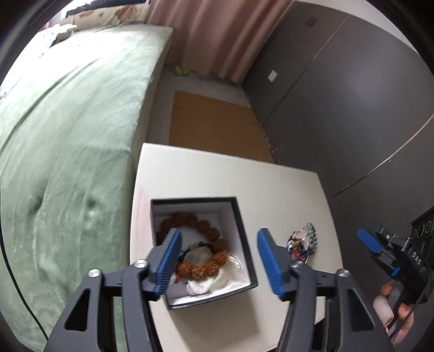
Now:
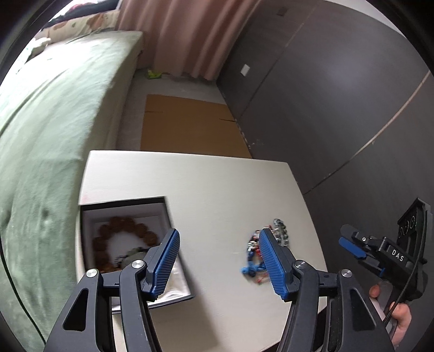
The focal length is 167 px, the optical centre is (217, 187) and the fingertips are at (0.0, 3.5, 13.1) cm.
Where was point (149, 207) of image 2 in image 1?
[215, 206]
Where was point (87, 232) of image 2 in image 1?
[153, 226]
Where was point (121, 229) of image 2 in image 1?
[183, 225]
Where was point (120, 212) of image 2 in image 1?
[185, 208]
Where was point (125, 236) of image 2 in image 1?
[187, 231]
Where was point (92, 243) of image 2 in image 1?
[155, 236]
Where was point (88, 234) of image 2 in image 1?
[153, 227]
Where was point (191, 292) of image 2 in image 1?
[252, 283]
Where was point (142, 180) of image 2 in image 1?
[193, 177]
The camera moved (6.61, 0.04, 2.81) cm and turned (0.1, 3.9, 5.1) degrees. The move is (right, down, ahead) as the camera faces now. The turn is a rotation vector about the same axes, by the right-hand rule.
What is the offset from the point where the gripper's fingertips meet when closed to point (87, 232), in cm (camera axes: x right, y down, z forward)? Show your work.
Match in image 1: (153, 226)
Lens distortion: too large to triangulate
Depth by eye: about 13.8 cm
Right of the camera: about -14.4 cm
Down from the camera: about 5.0 cm
Offset = (right, down, depth) - fingertips = (-14.4, 5.0, 13.8) - (0.0, 3.5, 13.1) = (-14.4, 1.5, 0.7) cm
Is that point where the fingertips would close? no
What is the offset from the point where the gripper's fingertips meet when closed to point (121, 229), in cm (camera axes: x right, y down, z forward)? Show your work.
Match in image 1: (183, 225)
Lens distortion: too large to triangulate
Depth by eye: about 18.3 cm
Right of the camera: about -12.2 cm
Down from the camera: about 5.3 cm
Offset = (right, down, depth) - fingertips = (-12.2, 5.3, 18.3) - (0.0, 3.5, 13.1) = (-12.2, 1.8, 5.2) cm
Is that point where the fingertips would close? no
